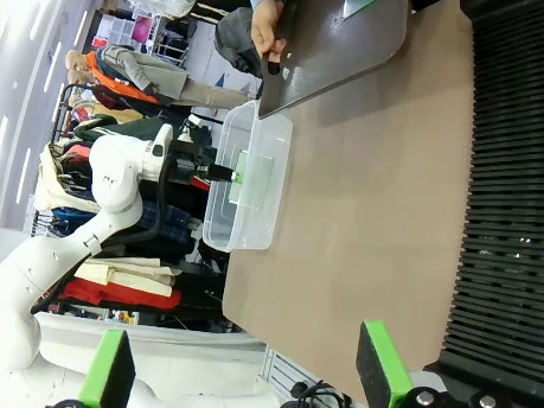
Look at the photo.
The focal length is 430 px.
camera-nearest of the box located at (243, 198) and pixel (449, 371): pixel (449, 371)
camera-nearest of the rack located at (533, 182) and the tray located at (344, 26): the rack
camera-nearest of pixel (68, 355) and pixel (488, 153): pixel (488, 153)
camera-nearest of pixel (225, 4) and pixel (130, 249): pixel (130, 249)
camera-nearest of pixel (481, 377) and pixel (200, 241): pixel (481, 377)
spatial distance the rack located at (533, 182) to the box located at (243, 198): 56.9 cm
